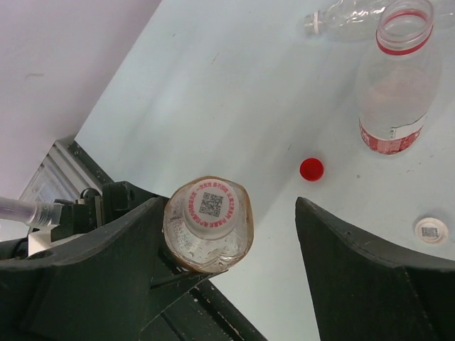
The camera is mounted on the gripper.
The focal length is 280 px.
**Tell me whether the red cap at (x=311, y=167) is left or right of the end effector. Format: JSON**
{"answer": "right"}

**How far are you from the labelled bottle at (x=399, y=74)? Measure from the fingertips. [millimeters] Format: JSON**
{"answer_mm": 159}

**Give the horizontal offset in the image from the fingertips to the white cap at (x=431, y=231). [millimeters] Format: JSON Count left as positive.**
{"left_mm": -231}

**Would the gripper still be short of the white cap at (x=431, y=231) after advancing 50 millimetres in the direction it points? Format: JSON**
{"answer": true}

